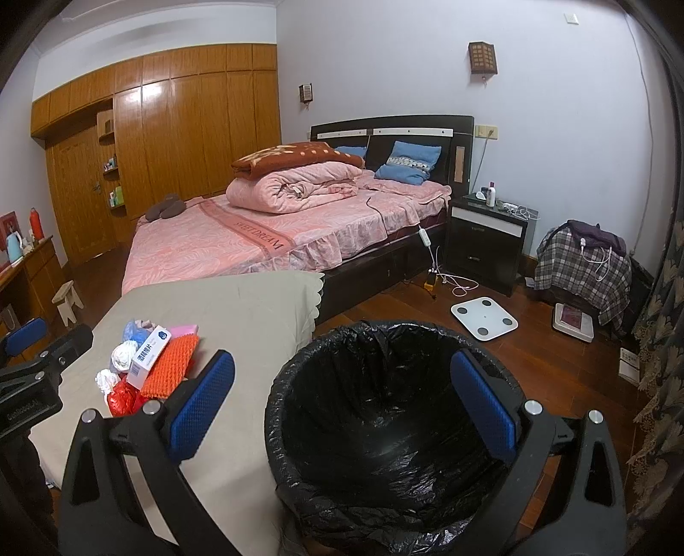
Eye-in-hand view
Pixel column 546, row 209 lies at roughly 1.229 m from the camera.
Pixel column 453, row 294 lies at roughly 1.385 m from the camera.
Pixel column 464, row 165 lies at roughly 1.526 m from the camera.
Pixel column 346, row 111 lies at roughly 2.217 m from the camera.
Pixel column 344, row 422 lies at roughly 0.390 m from the camera.
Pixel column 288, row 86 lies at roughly 2.721 m from the camera.
